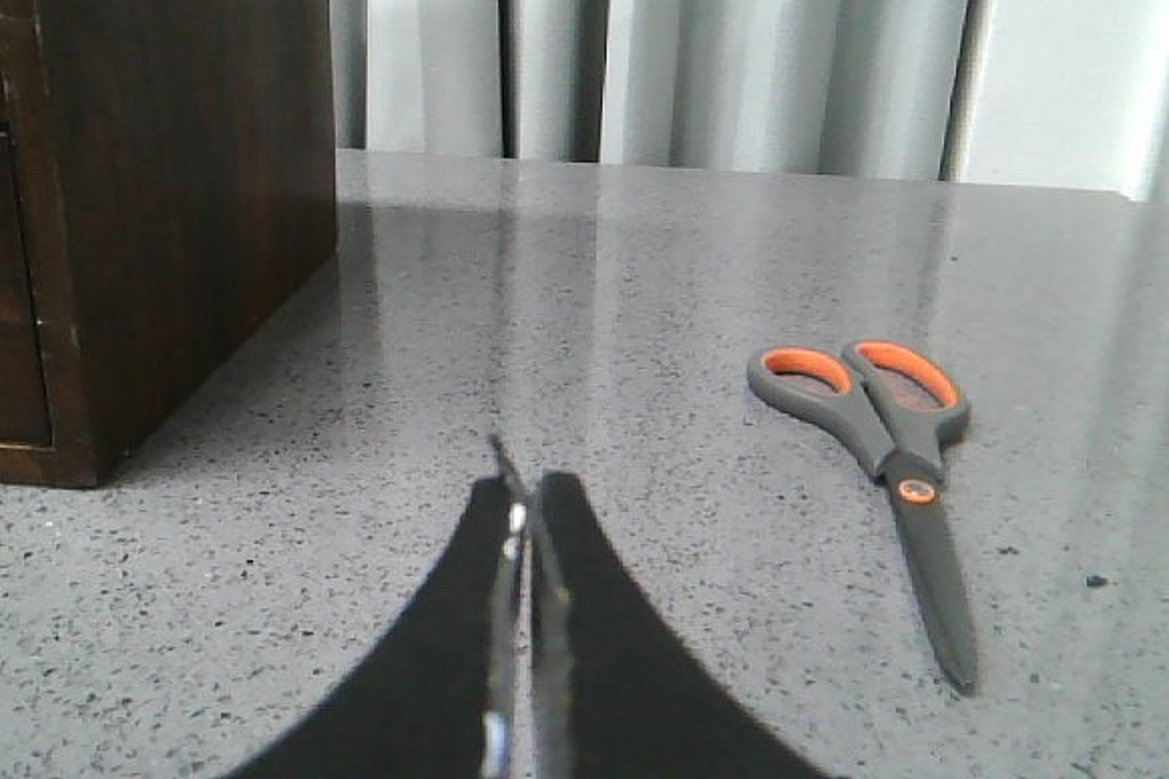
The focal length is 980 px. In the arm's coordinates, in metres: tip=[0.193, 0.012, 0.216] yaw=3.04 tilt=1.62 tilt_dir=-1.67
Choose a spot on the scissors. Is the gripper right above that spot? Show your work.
Scissors: pixel (894, 468)
Where the gripper would land: below the image
Offset right in the image ≈ 0.117 m
Offset up in the image ≈ 0.187 m
Image right, in the arm's axes = (cos(yaw), sin(yaw)) = (cos(3.04), sin(3.04)) = (-0.995, 0.101)
Image up, in the arm's axes = (-sin(yaw), cos(yaw)) = (-0.101, -0.995)
Move = offset right * image right + offset up * image up = 0.117 * (-0.995, 0.101) + 0.187 * (-0.101, -0.995) = (-0.135, -0.174) m
Target = tip + move = (0.193, 0.012) + (-0.135, -0.174) = (0.058, -0.162) m
Length of the move = sqrt((-0.135)^2 + (-0.174)^2) = 0.220 m
Lined up (within 0.02 m)? 0.220 >= 0.02, so no
